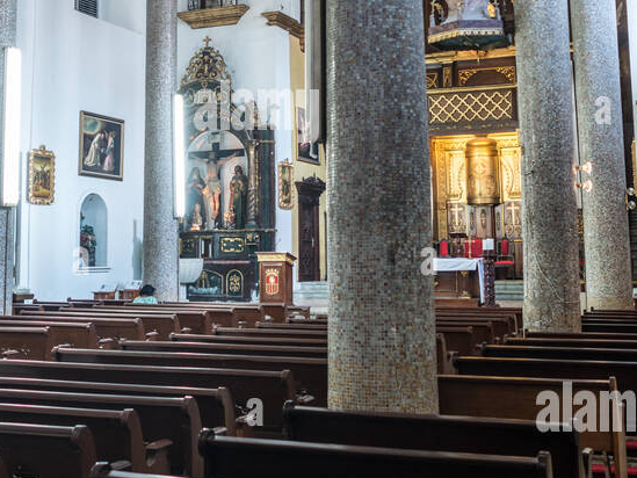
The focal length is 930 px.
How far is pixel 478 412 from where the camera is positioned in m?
5.23

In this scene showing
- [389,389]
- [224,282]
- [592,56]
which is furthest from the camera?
[224,282]

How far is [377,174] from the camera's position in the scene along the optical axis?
422 centimetres

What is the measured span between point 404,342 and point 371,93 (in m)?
1.13

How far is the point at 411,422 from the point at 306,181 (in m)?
14.1

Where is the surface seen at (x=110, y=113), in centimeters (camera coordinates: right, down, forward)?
(-398, -241, 1742)

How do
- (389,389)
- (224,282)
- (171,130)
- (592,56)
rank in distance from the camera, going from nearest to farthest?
(389,389) < (592,56) < (171,130) < (224,282)

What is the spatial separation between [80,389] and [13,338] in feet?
10.7

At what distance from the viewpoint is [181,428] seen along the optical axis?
159 inches

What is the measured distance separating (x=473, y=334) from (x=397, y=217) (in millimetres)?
3625

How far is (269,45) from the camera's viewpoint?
17826 mm

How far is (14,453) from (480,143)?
1693 centimetres

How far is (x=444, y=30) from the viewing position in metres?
15.9

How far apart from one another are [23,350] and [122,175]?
10493 millimetres

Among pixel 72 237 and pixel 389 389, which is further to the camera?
pixel 72 237

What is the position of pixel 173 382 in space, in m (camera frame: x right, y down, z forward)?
(-0.81, 0.79, 5.21)

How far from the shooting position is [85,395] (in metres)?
4.14

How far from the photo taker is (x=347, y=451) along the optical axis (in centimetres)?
322

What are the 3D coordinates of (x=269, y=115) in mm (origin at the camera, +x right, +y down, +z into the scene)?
(-958, -2398, 17826)

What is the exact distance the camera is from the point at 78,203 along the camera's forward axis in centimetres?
1634

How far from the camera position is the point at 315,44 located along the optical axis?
4568mm

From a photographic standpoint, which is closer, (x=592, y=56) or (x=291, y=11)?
(x=592, y=56)
